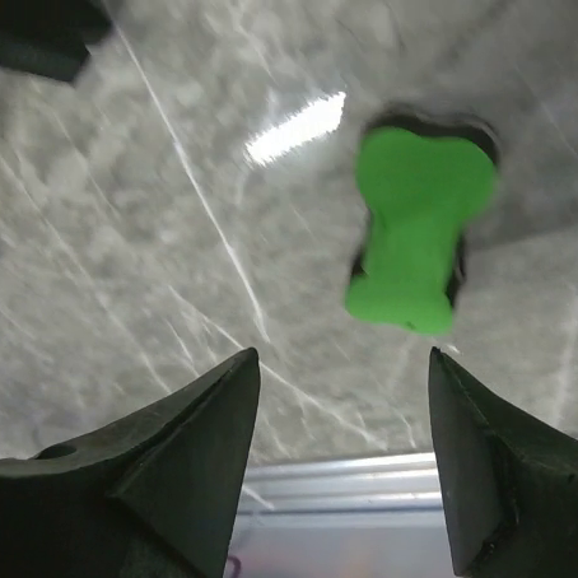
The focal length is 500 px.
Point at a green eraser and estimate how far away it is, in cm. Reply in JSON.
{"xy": [416, 236], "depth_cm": 14.0}
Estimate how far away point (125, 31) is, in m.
0.14
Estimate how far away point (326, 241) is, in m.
0.18
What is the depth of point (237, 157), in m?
0.16
